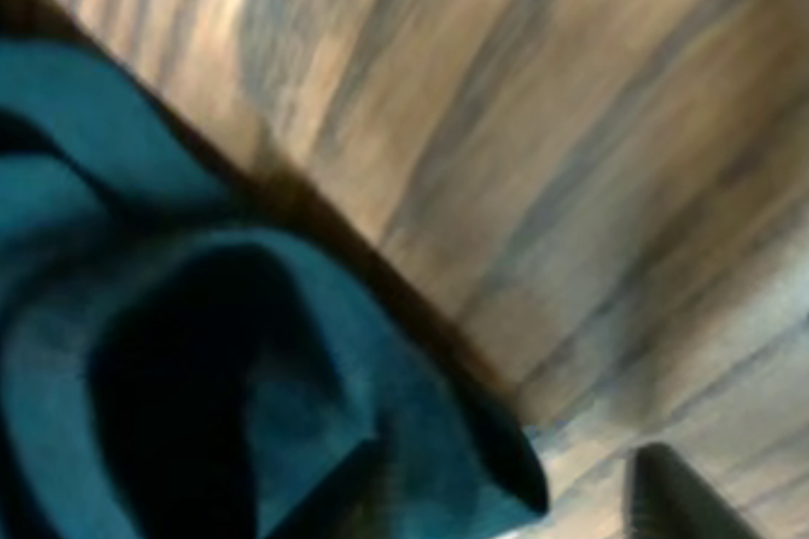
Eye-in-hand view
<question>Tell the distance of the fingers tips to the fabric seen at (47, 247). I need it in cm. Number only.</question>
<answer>6.2</answer>
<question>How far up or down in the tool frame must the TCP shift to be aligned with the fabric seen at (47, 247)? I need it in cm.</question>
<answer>2.6 up</answer>
